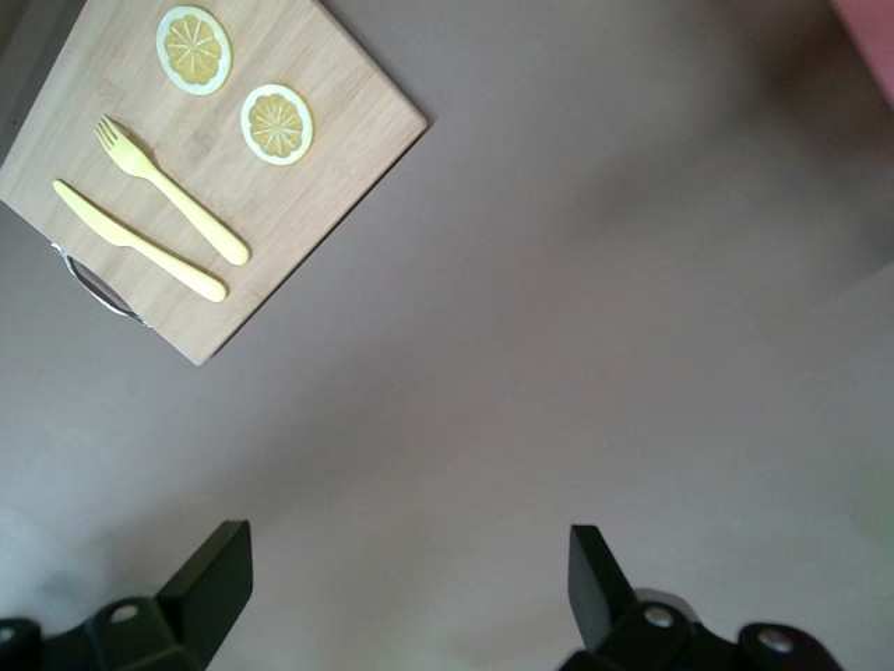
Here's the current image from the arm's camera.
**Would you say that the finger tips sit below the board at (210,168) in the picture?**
yes

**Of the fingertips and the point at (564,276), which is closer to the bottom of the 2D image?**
the fingertips

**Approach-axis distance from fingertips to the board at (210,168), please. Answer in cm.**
30.6

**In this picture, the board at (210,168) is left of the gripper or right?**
left

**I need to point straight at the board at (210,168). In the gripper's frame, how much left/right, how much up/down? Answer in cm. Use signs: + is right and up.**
-18.6, 16.6

